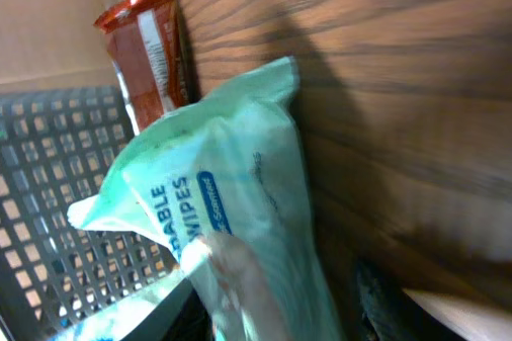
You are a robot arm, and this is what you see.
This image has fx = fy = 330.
As the gripper's camera sees it, which way, up or down, to aim at the teal wipes packet at (203, 189)?

Up.

Is the teal wipes packet at (203, 189) leftward or rightward of the gripper?

Left.

Could you estimate how far the teal wipes packet at (203, 189) is from the camera?

Approximately 94mm.

